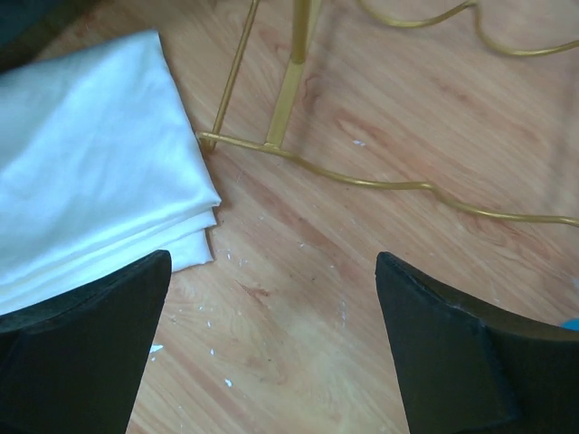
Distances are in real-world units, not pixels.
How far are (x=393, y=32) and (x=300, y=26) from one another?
13.1 cm

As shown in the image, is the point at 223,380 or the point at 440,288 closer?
the point at 440,288

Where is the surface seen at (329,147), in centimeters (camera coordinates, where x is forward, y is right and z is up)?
(29.5, 3.6, 5.6)

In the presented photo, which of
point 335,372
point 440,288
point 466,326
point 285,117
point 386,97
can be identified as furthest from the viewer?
point 386,97

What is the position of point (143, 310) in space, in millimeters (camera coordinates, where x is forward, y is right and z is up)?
(122, -50, -33)

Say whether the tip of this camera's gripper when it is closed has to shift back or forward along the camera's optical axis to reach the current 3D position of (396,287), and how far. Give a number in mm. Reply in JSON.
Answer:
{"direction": "back", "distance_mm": 27}

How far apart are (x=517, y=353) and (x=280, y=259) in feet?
0.746

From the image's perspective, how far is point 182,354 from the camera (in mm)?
271

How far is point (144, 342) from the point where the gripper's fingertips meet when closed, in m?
0.057

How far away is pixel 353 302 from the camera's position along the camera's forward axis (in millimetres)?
277

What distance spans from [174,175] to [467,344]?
0.770 ft

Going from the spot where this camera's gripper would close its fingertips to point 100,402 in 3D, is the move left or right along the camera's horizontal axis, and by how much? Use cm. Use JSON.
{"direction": "left", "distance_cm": 4.4}

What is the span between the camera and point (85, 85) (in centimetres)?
28.7

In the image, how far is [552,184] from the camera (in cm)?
29.1

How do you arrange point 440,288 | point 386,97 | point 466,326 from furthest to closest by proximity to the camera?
point 386,97 > point 440,288 > point 466,326

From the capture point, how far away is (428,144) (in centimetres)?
29.6

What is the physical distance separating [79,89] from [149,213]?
0.128 meters

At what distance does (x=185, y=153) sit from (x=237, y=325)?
139 millimetres

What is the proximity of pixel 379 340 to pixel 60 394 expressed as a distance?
0.781 ft

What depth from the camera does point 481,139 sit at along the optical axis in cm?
29.7

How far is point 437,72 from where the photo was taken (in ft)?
1.001

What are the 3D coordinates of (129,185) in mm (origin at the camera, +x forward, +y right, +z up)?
(269, -121, 22)

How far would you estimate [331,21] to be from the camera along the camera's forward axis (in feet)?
1.023

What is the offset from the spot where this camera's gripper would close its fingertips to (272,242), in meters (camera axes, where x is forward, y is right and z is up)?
(0.135, -0.005, -0.003)

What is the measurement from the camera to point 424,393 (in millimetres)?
98

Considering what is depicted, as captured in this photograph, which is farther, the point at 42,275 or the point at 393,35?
the point at 393,35
